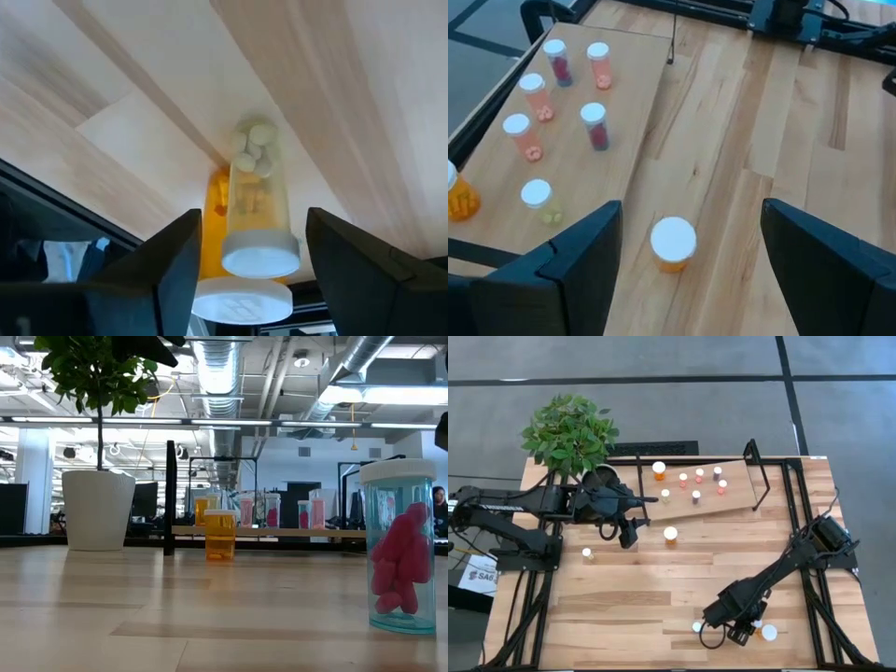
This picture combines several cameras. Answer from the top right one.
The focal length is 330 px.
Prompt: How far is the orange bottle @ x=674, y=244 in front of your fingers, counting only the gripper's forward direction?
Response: 17.3cm.

